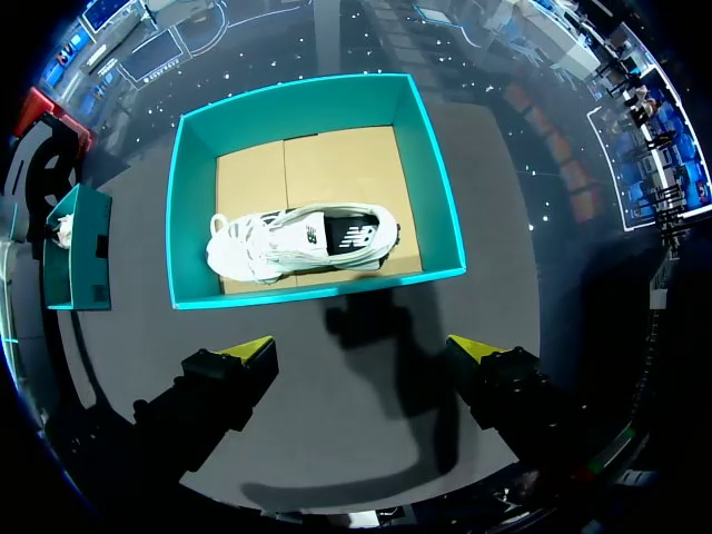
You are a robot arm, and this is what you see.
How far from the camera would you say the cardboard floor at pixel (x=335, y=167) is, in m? 0.393 m
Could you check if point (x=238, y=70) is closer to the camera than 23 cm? no
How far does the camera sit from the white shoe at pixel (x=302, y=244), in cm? 27.4 cm
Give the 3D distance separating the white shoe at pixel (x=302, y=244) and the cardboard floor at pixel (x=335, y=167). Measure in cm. 18.7 cm
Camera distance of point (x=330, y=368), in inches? 14.5 in
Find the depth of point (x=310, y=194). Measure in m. 0.387 m
